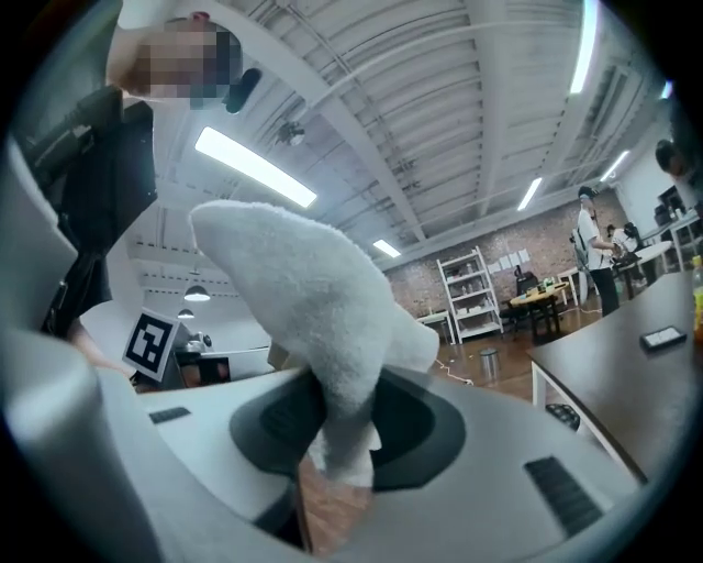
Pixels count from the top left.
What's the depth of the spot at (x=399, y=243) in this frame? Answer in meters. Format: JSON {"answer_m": 4.600}
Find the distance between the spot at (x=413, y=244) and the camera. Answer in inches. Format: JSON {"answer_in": 167.8}
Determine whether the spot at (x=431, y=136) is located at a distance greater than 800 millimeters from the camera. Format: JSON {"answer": true}
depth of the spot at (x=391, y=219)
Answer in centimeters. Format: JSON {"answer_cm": 349.4}
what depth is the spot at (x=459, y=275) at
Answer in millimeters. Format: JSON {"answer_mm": 3532}
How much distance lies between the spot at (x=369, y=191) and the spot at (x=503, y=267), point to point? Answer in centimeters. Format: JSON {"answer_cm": 375.5}
